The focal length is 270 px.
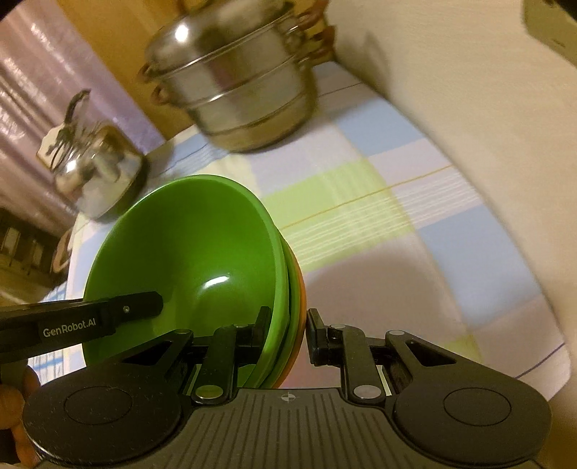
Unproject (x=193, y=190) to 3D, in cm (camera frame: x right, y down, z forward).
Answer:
(-5.3, -3.4, 14.5)

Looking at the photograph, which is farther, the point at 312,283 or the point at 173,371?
the point at 312,283

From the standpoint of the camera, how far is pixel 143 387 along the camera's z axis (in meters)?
0.054

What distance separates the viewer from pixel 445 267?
0.279 meters

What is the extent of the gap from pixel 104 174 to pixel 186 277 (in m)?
0.432

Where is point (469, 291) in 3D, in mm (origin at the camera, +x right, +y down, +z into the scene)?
(210, 48, 256)

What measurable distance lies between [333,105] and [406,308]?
1.314 feet

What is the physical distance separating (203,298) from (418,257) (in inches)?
9.74

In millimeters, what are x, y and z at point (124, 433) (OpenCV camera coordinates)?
(-33, 37, 38)

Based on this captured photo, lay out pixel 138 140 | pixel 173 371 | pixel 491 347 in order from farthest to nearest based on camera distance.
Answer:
pixel 138 140
pixel 491 347
pixel 173 371

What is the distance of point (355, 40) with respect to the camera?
0.418 meters

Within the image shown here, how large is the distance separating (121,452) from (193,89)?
0.438m

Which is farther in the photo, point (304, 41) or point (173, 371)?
point (304, 41)

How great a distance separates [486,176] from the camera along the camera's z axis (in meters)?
0.275

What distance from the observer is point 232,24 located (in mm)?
269

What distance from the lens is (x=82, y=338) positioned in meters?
0.107

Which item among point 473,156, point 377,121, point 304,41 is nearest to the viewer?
point 473,156

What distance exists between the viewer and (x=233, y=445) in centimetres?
4.0

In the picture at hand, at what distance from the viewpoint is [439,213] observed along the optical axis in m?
0.310

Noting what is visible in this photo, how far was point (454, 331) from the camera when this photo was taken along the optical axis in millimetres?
245

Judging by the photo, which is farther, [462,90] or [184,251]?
[462,90]

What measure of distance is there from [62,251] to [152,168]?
169.5cm

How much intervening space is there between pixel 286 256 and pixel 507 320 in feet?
0.939
